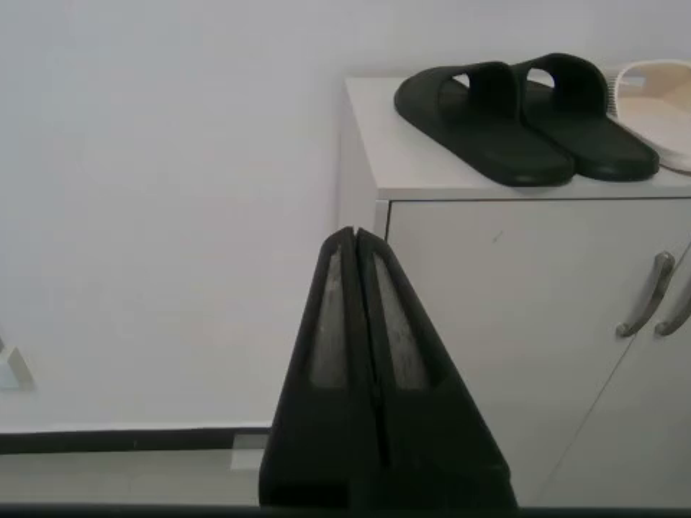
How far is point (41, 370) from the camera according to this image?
0.66 meters

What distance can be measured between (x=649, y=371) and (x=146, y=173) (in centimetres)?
52.5

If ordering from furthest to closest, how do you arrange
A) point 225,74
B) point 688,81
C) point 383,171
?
1. point 225,74
2. point 688,81
3. point 383,171

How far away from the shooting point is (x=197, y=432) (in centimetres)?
76.8

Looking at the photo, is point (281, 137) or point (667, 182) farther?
point (281, 137)

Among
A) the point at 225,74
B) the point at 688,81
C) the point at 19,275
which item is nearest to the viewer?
the point at 688,81

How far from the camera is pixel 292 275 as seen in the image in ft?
1.98

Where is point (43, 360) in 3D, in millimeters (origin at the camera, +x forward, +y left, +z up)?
(646, 438, -147)

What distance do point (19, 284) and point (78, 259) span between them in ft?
0.30

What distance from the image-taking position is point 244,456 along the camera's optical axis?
2.611 ft

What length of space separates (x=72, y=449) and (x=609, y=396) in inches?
31.53

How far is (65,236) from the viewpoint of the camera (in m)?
0.54

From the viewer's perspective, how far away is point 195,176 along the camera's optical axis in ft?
1.68

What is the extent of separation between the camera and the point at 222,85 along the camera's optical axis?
463 millimetres

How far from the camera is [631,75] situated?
377mm

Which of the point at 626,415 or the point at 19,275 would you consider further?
the point at 19,275

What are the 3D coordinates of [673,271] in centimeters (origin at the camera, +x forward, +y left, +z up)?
(33.7, -22.5, -0.8)

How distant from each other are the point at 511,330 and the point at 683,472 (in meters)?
0.36

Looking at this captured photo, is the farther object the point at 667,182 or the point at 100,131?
the point at 100,131

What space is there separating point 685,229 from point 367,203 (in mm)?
214

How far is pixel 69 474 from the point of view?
2.436 ft

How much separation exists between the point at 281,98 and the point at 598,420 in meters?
0.44

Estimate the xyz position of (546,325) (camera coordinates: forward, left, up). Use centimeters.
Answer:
(36.2, -15.0, -5.0)
